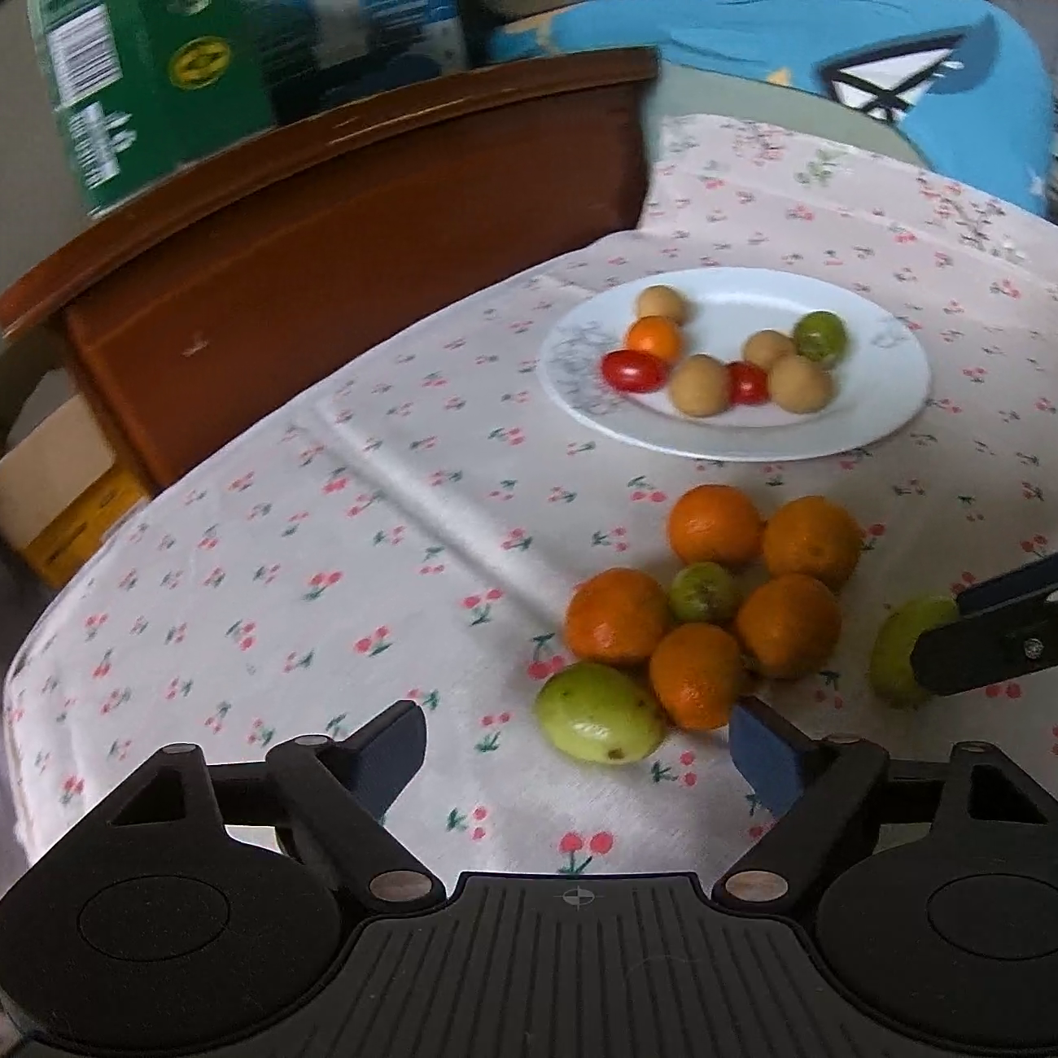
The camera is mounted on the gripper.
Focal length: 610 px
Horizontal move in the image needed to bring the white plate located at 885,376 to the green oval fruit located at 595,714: left.
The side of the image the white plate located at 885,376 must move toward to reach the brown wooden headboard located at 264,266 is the left.
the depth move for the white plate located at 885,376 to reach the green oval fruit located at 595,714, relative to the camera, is closer
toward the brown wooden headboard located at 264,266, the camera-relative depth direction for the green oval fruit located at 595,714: farther
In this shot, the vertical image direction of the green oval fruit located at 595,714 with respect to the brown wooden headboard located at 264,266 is down.
